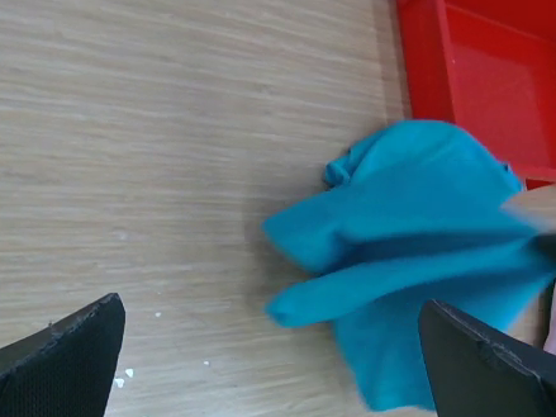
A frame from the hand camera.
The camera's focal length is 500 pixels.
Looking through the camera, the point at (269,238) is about 0.487 metres away.
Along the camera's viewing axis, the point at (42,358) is 0.094 metres out.
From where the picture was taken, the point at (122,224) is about 0.419 metres away.
